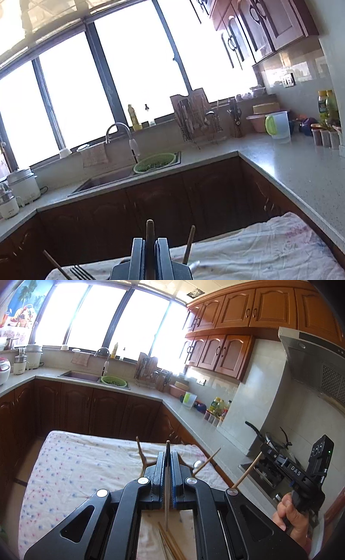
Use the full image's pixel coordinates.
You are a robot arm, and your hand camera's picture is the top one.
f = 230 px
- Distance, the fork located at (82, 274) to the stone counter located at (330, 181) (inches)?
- 31.0 inches.
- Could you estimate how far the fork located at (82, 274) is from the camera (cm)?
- 54.6 centimetres.
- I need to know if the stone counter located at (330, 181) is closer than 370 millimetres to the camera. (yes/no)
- No.
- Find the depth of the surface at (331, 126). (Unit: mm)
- 812 millimetres.
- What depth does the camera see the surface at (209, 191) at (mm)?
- 1340 millimetres.
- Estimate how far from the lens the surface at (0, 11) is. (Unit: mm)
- 1155 millimetres.
